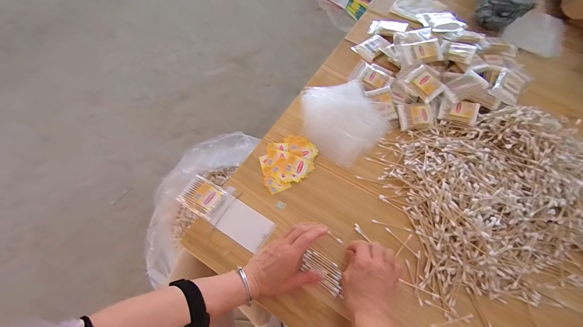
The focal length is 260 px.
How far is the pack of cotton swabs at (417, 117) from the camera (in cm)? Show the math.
Endpoints: (398, 117), (434, 117)
Real span ≈ 7.5 cm
Span in the image = 434 - 398 = 36 px
Depth = focal length * real span / span in the image = 260 * 7.5 / 36 = 54.2 cm
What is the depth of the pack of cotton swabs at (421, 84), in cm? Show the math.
Endpoints: (408, 69), (433, 99)
Real span ≈ 8.6 cm
Span in the image = sqrt((433 - 408)^2 + (99 - 69)^2) = 39 px
Depth = focal length * real span / span in the image = 260 * 8.6 / 39 = 57.3 cm
